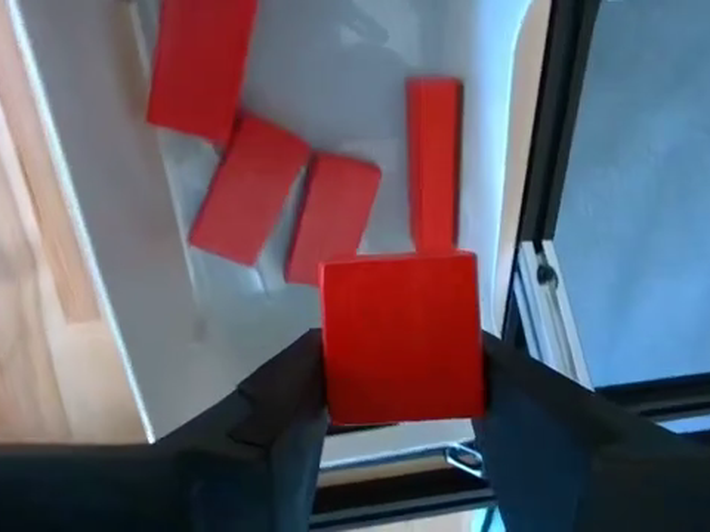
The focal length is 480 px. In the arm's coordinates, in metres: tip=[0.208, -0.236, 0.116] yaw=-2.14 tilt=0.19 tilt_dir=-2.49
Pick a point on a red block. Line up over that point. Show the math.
Red block: pixel (401, 333)
Where the gripper would land: (403, 354)
Offset right in the picture ~ -0.006 m
Offset up in the picture ~ 0.015 m
Picture right, in the arm's axes = (cos(yaw), sin(yaw)) = (cos(-2.14), sin(-2.14)) = (-0.539, -0.842)
Picture up, in the arm's axes = (-sin(yaw), cos(yaw)) = (0.842, -0.539)
Move = offset right * picture right + offset up * picture up = -0.006 * (-0.539, -0.842) + 0.015 * (0.842, -0.539) = (0.016, -0.003) m
New position = tip + move = (0.208, -0.236) + (0.016, -0.003) = (0.224, -0.239) m
Length of the move = sqrt(0.016**2 + (-0.003)**2) = 0.016 m
Lined up before the move (within 0.02 m)? 0.016 < 0.02, so yes
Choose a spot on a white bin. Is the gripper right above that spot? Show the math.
White bin: pixel (92, 222)
Where the gripper would land: (403, 354)
Offset right in the picture ~ -0.079 m
Offset up in the picture ~ 0.021 m
Picture right, in the arm's axes = (cos(yaw), sin(yaw)) = (cos(-2.14), sin(-2.14)) = (-0.539, -0.842)
Picture up, in the arm's axes = (-sin(yaw), cos(yaw)) = (0.842, -0.539)
Move = offset right * picture right + offset up * picture up = -0.079 * (-0.539, -0.842) + 0.021 * (0.842, -0.539) = (0.060, 0.055) m
New position = tip + move = (0.208, -0.236) + (0.060, 0.055) = (0.268, -0.181) m
Length of the move = sqrt(0.060**2 + 0.055**2) = 0.081 m
Lined up (within 0.02 m)? 0.081 >= 0.02, so no
